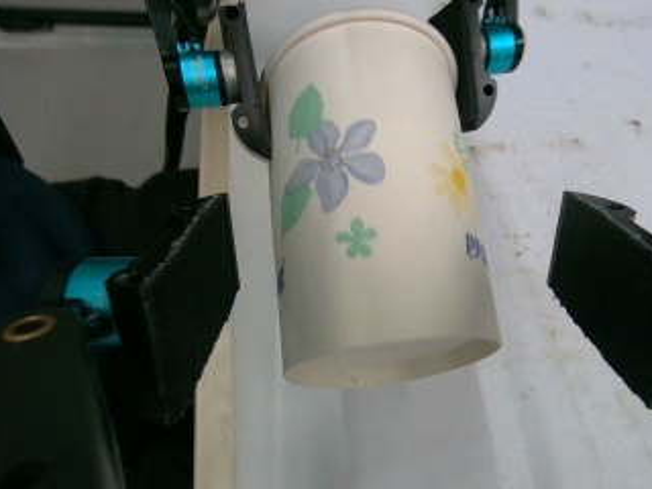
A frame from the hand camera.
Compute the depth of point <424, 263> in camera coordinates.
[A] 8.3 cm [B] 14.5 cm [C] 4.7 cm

A

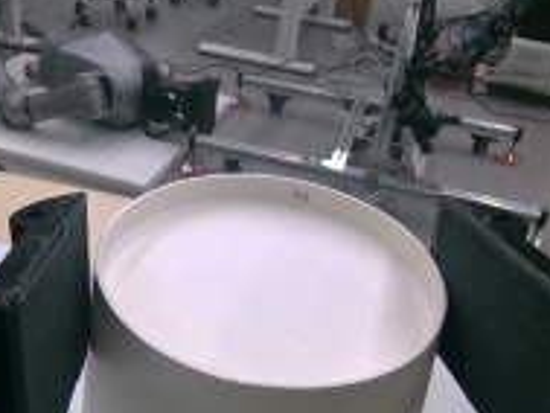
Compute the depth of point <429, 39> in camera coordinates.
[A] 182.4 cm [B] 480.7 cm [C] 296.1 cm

A

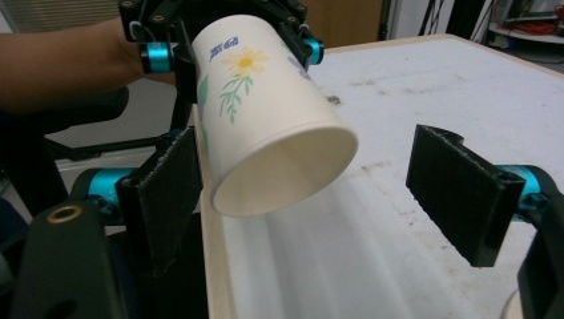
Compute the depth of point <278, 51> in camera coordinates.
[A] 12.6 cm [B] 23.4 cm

A

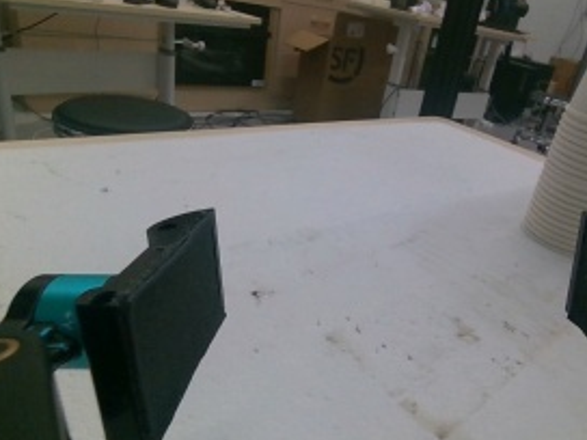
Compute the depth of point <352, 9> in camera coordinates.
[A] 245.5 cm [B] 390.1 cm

A

